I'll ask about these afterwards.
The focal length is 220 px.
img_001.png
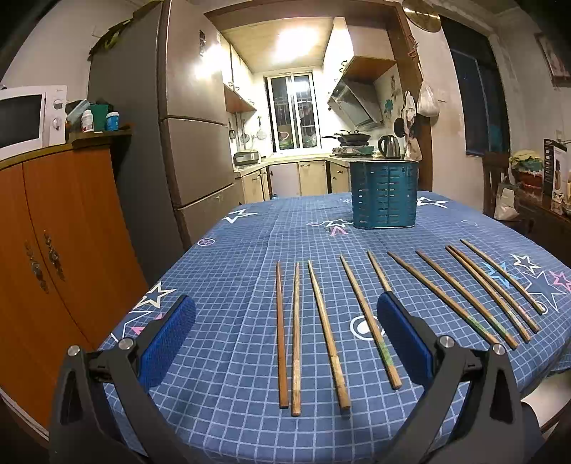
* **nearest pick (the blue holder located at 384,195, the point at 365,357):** the point at 365,357
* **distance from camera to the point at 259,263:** 357 millimeters
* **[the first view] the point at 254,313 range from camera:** 240 millimeters
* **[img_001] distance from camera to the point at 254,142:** 3250 millimeters
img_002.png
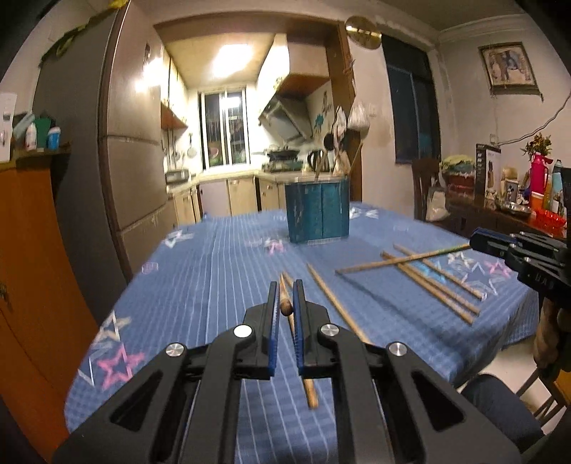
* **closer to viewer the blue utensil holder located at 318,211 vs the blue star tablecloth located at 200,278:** the blue star tablecloth
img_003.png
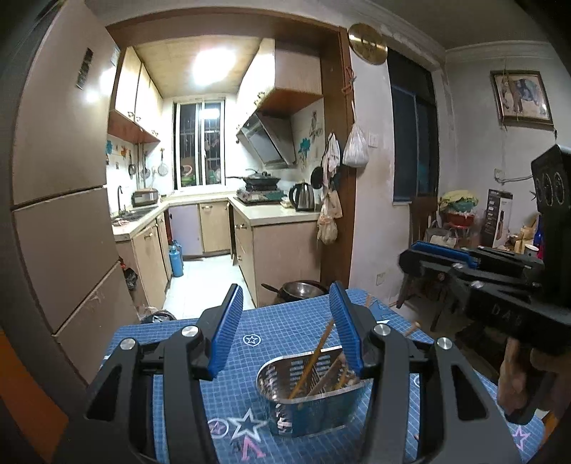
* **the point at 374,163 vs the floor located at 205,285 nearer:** the point at 374,163
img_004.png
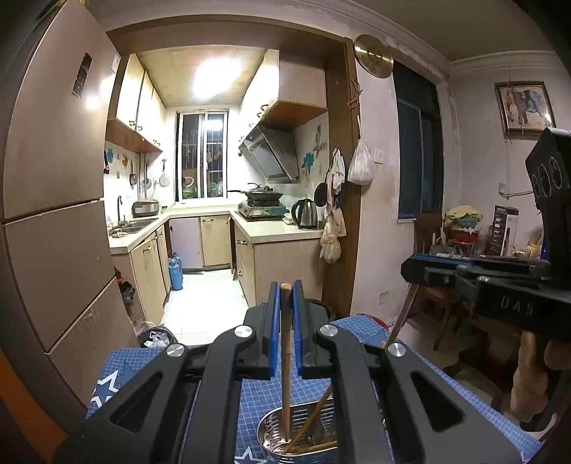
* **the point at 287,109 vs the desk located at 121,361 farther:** the point at 287,109
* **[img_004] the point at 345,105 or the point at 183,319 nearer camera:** the point at 345,105
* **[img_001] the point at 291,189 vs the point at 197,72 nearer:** the point at 197,72
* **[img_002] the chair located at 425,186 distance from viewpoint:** 1646 millimeters
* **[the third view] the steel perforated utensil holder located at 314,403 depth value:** 197 millimeters
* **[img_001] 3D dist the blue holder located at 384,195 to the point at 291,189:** 2732 millimeters
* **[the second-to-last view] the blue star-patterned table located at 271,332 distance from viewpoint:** 498 millimeters
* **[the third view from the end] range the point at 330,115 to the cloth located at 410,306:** 1898 millimeters
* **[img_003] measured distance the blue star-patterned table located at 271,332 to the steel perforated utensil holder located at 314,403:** 311 millimeters
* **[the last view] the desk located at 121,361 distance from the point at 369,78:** 1792 millimeters
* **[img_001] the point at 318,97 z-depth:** 2991 millimeters
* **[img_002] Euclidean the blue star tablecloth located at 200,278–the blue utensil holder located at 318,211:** 280 millimeters
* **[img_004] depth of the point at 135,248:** 1227 millimeters
